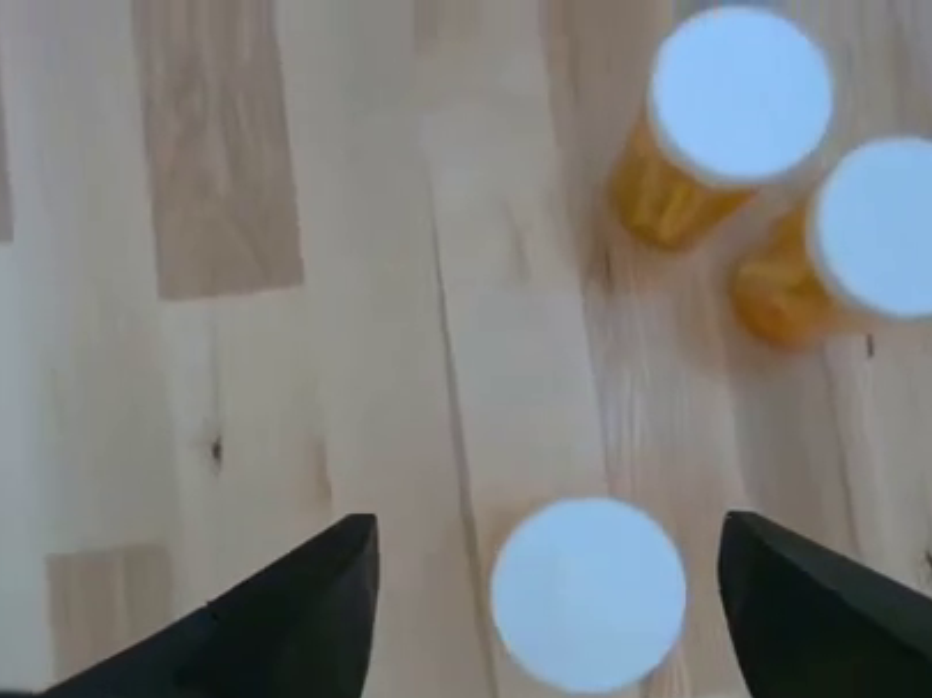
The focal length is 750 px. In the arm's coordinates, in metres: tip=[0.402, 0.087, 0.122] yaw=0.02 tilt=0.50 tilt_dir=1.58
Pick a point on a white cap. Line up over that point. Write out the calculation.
White cap: at (590, 567)
Going straight down, the gripper lands at: (530, 540)
Error right in the picture ~ 0.014 m
Error up in the picture ~ -0.006 m
Picture right, in the arm's axes = (cos(yaw), sin(yaw)) = (cos(0.02), sin(0.02)) = (1.000, 0.020)
Picture up, in the arm's axes = (-sin(yaw), cos(yaw)) = (-0.020, 1.000)
Move = error right * picture right + error up * picture up = 0.014 * (1.000, 0.020) + (-0.006) * (-0.020, 1.000) = (0.014, -0.006) m
Target = tip + move = (0.402, 0.087) + (0.014, -0.006) = (0.416, 0.081) m
Length of the move = sqrt(0.014**2 + (-0.006)**2) = 0.015 m
Already lined up (within 0.02 m)? 0.015 < 0.02, so yes
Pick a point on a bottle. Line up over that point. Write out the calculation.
Bottle: at (732, 125)
Going straight down, the gripper lands at: (530, 540)
Error right in the picture ~ 0.050 m
Error up in the picture ~ 0.100 m
Picture right, in the arm's axes = (cos(yaw), sin(yaw)) = (cos(0.02), sin(0.02)) = (1.000, 0.020)
Picture up, in the arm's axes = (-sin(yaw), cos(yaw)) = (-0.020, 1.000)
Move = error right * picture right + error up * picture up = 0.050 * (1.000, 0.020) + 0.100 * (-0.020, 1.000) = (0.048, 0.101) m
Target = tip + move = (0.402, 0.087) + (0.048, 0.101) = (0.450, 0.188) m
Length of the move = sqrt(0.048**2 + 0.101**2) = 0.112 m
Already lined up (within 0.02 m)? 0.112 >= 0.02, so no
